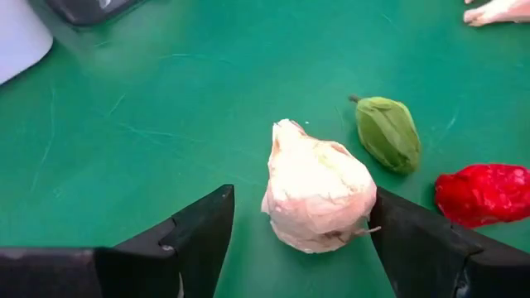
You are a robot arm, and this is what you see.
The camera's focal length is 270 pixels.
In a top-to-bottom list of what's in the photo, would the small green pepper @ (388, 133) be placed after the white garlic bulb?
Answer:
no
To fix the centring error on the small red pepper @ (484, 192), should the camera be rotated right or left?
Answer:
right
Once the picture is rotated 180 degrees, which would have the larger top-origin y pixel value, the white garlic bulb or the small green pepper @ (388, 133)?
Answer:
the small green pepper
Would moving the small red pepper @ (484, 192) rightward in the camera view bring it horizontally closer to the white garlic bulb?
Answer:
no
